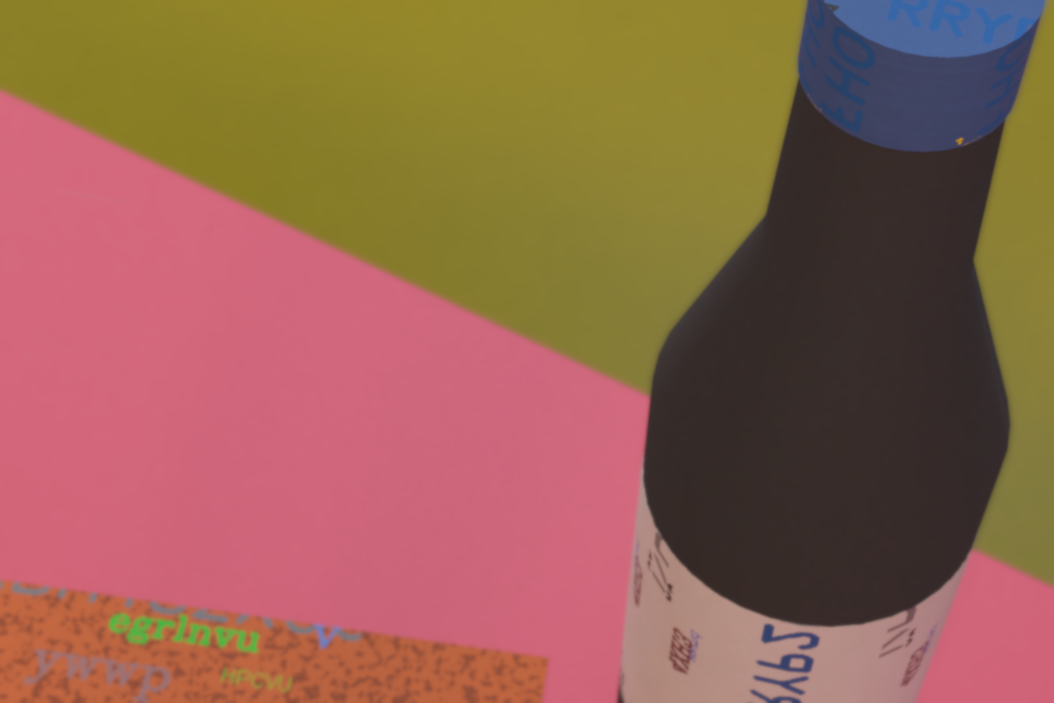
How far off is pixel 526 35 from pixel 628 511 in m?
1.051

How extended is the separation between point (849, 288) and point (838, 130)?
28 mm

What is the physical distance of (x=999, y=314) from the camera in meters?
1.326

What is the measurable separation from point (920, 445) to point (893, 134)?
0.062m

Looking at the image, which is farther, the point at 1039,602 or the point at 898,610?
the point at 1039,602

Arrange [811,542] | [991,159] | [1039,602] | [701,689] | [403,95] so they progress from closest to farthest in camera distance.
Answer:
[991,159], [811,542], [701,689], [1039,602], [403,95]

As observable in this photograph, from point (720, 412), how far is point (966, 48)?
0.267 feet

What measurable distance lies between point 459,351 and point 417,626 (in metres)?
0.082

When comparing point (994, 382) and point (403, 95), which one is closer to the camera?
point (994, 382)

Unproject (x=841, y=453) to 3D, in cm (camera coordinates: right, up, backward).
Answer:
(4.8, -1.6, -29.6)

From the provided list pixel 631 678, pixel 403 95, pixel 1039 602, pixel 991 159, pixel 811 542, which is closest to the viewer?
pixel 991 159

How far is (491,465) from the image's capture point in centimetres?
48.3

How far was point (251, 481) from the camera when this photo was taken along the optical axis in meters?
0.479

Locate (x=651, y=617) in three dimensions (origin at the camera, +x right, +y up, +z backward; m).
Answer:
(0.023, -0.049, -0.356)

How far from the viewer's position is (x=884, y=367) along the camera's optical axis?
11.32 inches

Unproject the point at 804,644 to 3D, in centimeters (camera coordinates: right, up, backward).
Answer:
(4.7, -5.0, -33.0)

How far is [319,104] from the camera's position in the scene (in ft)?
4.721

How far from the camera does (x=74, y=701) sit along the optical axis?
0.441 metres

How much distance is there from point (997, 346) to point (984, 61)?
3.598 ft

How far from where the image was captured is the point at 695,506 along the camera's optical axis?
0.316 m

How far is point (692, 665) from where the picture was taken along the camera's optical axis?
0.351 meters

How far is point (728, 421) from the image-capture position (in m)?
0.304

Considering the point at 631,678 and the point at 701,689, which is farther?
the point at 631,678
